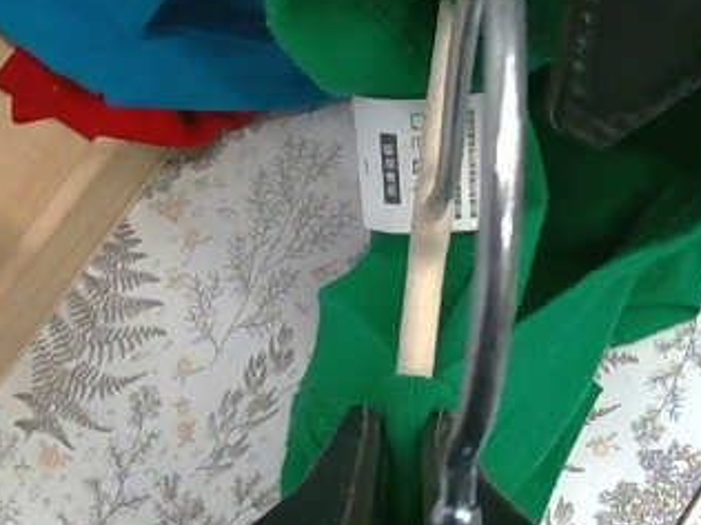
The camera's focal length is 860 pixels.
How far into the scene is the spot at <147, 120>, counting from the camera?
[A] 20.5 centimeters
[B] 57.0 centimeters
[C] 34.2 centimeters
[D] 94.9 centimeters

[B]

What's the range from the camera to the spot at <699, 191>?
[A] 36.5 centimeters
[B] 122.0 centimeters
[C] 66.7 centimeters
[D] 19.9 centimeters

[D]

What's the as-the-crow-flies distance from the spot at <147, 120> to the spot at <358, 251>?
[A] 34.3 centimeters
[B] 15.9 centimeters
[C] 74.1 centimeters
[D] 160.0 centimeters

[B]

